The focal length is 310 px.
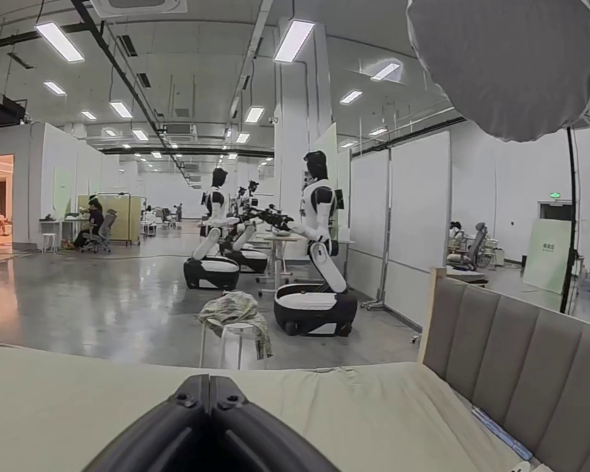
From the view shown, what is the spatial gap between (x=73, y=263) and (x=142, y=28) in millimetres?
5430

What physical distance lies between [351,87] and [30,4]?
8.17 metres

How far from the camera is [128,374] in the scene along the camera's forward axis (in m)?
0.84

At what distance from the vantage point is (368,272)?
386.8 cm

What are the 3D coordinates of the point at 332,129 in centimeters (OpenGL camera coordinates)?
(50.0, 128.1, -367.7)

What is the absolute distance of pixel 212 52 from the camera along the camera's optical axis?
636.2 cm

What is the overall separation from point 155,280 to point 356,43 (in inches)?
277.52

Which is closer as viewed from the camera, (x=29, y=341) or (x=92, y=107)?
(x=29, y=341)

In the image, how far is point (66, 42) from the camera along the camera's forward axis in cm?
289.8

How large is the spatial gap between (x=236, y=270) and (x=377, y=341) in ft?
6.60

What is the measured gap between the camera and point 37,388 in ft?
1.99

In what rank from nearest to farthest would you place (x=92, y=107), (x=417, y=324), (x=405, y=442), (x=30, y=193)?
(x=405, y=442)
(x=417, y=324)
(x=30, y=193)
(x=92, y=107)

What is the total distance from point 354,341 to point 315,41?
6123 mm

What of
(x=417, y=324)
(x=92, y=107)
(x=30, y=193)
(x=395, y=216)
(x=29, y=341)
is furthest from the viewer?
(x=92, y=107)

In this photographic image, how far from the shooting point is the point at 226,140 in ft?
27.08

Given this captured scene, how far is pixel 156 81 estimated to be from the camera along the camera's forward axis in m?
7.76

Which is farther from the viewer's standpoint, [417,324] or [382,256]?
[382,256]

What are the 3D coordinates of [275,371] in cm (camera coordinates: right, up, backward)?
(-5.1, -47.4, -102.7)

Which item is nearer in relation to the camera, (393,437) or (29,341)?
(393,437)

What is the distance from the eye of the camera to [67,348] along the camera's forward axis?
5.526ft

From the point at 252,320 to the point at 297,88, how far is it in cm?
572.4

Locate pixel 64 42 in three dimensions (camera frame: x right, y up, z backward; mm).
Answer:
(-2933, 2803, -2908)

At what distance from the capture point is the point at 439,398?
0.88 meters
